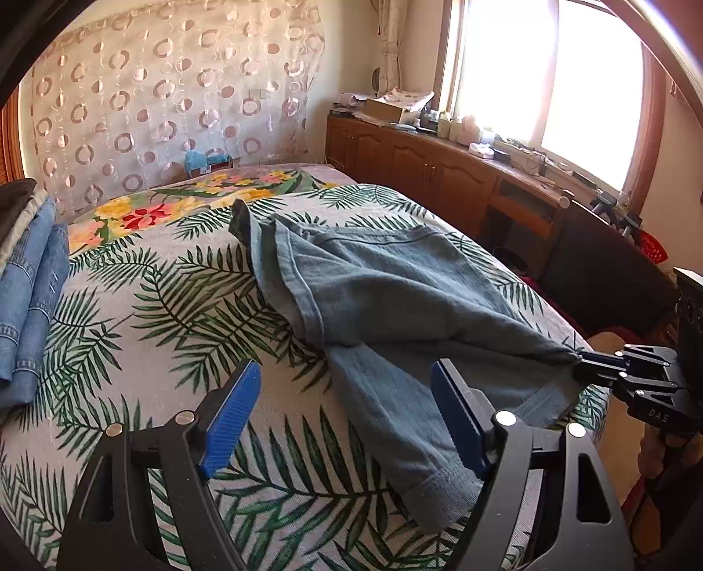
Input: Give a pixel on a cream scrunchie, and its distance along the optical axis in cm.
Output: This photo doesn't show any cream scrunchie.
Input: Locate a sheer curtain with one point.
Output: (175, 101)
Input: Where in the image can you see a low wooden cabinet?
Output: (422, 171)
